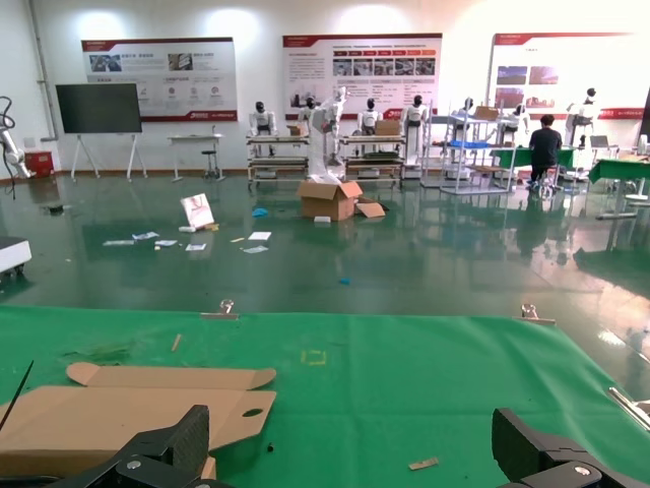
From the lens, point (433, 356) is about 63.1 cm away.
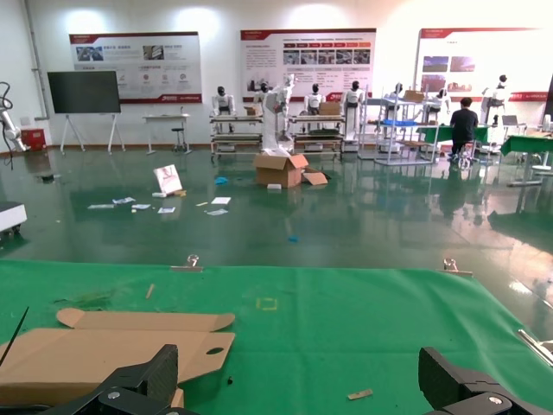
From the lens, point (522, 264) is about 263.2 cm away.
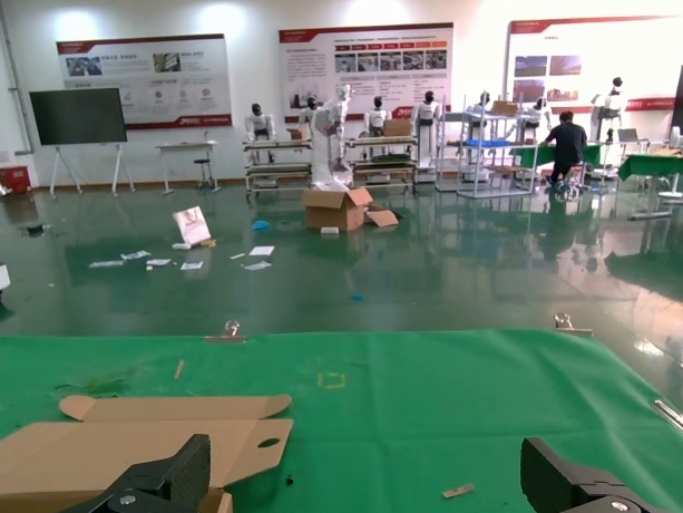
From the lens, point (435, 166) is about 701.1 cm away.
